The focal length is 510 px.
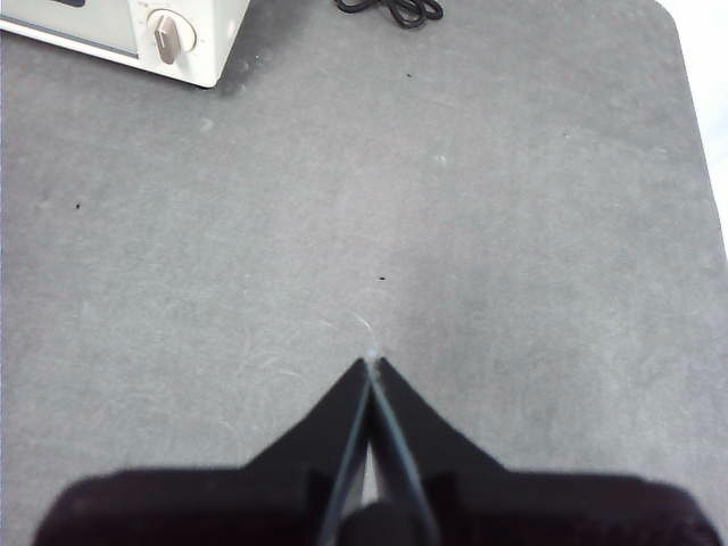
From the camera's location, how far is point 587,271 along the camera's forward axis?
1.660 feet

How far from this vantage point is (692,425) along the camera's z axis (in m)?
0.464

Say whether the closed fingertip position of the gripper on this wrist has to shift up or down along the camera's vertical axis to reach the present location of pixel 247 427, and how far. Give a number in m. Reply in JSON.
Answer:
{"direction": "down", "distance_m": 0.086}

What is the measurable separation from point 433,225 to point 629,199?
23.8cm

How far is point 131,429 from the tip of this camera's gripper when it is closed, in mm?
281

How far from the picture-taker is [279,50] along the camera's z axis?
1.713 ft

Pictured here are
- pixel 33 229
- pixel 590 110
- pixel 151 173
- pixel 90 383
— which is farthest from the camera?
pixel 590 110

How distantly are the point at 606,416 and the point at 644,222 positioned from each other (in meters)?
0.226

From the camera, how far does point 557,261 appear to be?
0.502 metres

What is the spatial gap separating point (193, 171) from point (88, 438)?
0.733 ft

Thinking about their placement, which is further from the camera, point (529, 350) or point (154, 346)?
point (529, 350)

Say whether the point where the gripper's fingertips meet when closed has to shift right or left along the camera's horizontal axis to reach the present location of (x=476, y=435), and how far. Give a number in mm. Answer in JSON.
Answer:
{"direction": "right", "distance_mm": 82}

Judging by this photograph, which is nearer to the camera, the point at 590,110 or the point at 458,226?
the point at 458,226

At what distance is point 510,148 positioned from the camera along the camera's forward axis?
548 mm

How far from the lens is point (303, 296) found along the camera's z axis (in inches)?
16.52

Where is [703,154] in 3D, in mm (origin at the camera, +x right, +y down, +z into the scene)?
(402, -143, 627)

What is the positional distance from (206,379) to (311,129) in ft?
0.831

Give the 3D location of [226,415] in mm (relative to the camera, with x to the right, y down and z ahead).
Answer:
(-104, 103, 367)

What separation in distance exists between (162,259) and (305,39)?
287 millimetres

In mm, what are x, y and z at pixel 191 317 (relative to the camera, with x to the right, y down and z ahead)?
(-137, 35, 389)

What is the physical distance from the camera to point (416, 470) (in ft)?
0.258

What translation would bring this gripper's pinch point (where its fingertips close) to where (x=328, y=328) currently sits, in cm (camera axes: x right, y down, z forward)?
(-3.6, 2.0, 28.0)

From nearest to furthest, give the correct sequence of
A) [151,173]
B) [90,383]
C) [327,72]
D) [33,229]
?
[90,383], [33,229], [151,173], [327,72]

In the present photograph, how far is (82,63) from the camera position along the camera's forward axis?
45.5 cm

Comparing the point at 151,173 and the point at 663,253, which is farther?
the point at 663,253

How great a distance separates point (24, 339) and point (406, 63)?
0.442 m

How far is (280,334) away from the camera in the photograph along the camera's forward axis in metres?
0.401
